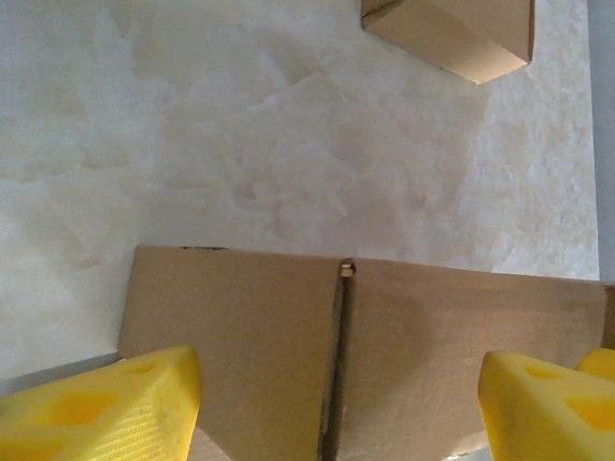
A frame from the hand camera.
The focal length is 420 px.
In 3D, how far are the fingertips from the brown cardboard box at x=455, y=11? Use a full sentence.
From the fingertips, the distance to the brown cardboard box at x=455, y=11 comes to 26.9 cm.
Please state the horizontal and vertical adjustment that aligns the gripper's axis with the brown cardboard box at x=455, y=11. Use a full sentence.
In the tool frame, pointing the fingers straight at the brown cardboard box at x=455, y=11 calls for a shift of 7.7 cm to the right and 7.2 cm up.
